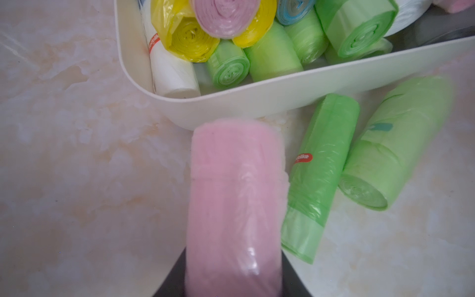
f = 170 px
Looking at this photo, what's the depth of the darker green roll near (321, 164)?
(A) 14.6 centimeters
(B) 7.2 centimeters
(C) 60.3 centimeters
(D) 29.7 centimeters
A
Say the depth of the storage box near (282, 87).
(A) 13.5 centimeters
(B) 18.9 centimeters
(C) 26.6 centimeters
A
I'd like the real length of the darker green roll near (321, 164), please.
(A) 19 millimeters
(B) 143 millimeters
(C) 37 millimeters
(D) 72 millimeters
B
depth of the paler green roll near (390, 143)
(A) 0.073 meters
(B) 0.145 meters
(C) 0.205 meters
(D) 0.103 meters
B
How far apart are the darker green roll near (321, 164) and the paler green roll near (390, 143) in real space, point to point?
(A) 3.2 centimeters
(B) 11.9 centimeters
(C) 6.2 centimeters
C
